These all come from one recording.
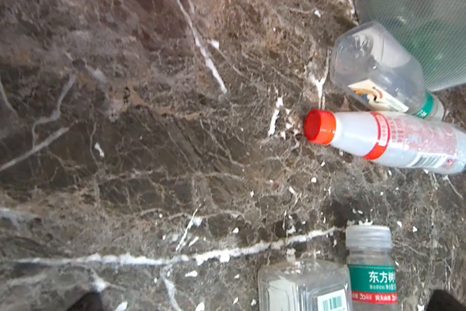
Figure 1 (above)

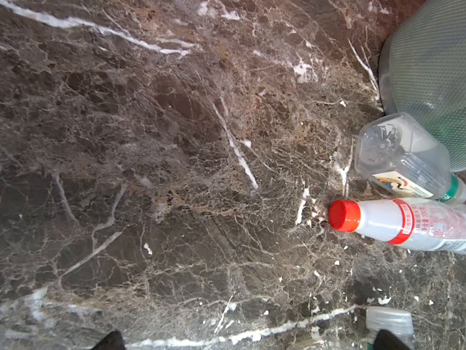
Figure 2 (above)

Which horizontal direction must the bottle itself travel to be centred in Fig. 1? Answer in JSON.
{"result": "left"}
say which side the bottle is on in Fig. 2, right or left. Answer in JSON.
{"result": "right"}
